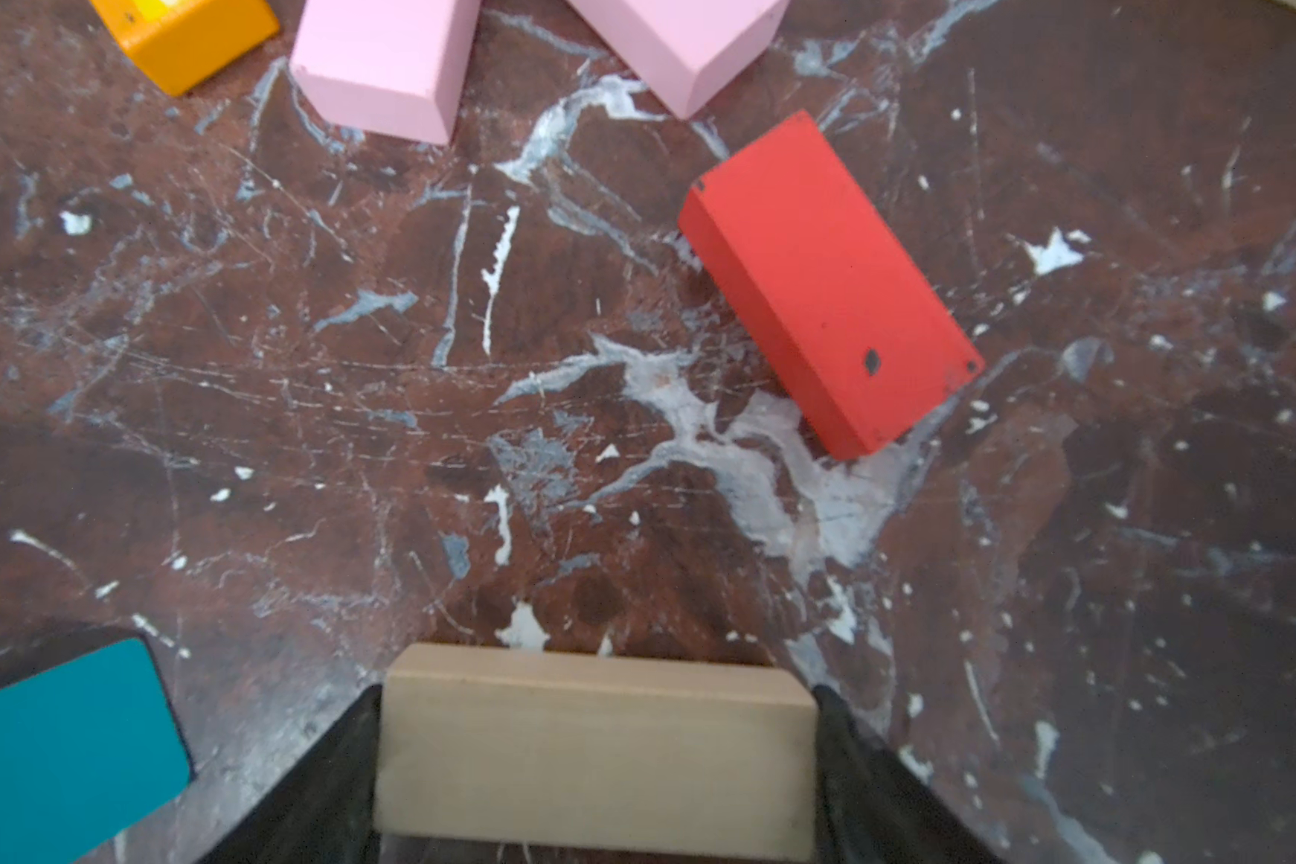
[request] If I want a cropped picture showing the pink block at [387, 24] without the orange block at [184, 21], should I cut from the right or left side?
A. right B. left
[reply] B
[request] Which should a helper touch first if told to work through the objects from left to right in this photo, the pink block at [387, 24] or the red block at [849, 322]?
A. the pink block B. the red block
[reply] A
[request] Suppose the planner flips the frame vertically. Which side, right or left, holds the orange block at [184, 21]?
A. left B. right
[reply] A
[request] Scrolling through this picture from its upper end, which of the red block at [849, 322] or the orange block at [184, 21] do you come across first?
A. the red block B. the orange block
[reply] B
